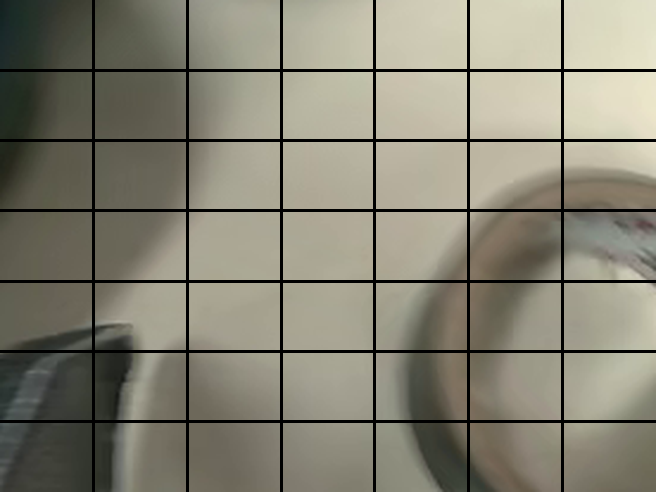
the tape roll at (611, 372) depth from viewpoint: 11.9cm.
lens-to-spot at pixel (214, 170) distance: 12.4cm.
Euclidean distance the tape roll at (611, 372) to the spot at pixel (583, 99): 4.1cm.
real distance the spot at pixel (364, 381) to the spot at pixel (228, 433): 1.8cm.
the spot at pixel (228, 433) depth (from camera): 11.3cm.
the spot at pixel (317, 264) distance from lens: 12.3cm.
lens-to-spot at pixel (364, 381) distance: 11.8cm.
